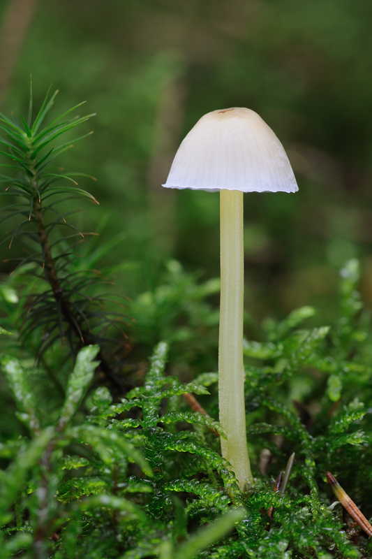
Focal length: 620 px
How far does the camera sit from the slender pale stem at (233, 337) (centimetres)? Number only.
9.4
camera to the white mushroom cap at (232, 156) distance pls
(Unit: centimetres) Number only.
8.5
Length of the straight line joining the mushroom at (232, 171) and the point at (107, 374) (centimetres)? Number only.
4.5
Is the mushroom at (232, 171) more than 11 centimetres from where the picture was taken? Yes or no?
No.
